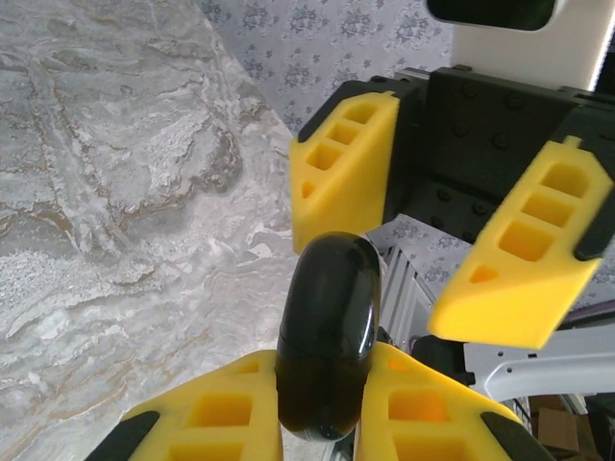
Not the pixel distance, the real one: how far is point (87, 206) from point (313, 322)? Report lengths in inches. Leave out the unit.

12.9

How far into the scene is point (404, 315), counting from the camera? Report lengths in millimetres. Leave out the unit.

665

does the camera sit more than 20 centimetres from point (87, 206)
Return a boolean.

true

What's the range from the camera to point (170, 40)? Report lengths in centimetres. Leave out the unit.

49.7

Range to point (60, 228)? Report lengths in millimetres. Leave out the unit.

306

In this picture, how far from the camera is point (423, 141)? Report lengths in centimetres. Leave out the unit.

14.7

